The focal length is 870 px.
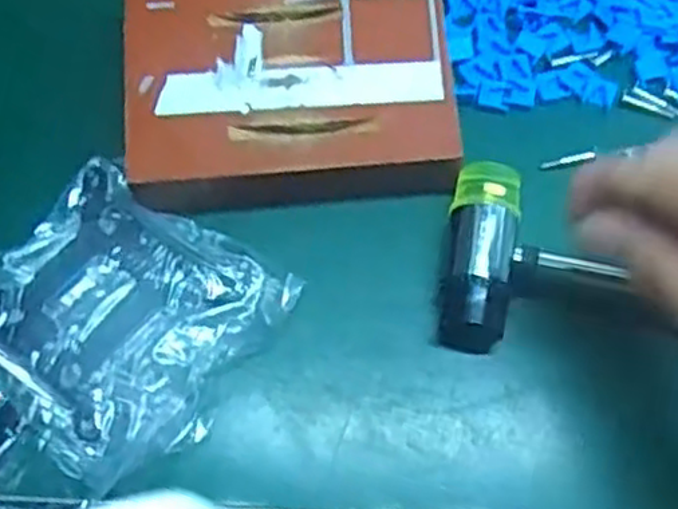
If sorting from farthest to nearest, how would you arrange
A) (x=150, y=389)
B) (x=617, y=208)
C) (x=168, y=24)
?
(x=168, y=24)
(x=150, y=389)
(x=617, y=208)

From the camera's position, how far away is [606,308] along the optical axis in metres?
0.350

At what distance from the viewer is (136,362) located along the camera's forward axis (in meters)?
0.355

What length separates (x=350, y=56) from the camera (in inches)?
14.86

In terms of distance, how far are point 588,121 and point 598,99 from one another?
0.48 inches

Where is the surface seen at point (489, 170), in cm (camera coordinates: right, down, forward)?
(6.3, -3.5, 36.8)

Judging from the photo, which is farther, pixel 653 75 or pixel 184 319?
pixel 653 75

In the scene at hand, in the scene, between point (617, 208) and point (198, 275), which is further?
point (198, 275)

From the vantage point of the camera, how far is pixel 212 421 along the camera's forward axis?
0.347 metres

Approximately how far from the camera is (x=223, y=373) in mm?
355

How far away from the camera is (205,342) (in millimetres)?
358

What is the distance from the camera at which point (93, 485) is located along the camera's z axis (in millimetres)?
336

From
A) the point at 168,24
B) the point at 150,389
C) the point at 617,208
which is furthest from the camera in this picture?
the point at 168,24

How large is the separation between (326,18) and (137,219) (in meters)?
0.119

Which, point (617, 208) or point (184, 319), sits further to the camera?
point (184, 319)

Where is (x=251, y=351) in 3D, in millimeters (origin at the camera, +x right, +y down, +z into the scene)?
(-36, 40, 359)

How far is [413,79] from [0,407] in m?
0.217

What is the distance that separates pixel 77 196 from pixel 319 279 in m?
0.113

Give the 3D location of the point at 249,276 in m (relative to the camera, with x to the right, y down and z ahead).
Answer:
(-0.038, 0.009, 0.368)

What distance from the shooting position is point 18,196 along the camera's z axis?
53.2 centimetres

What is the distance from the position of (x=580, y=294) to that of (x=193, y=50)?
0.193 m

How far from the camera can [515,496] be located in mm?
340

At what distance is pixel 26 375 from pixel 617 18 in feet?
1.013
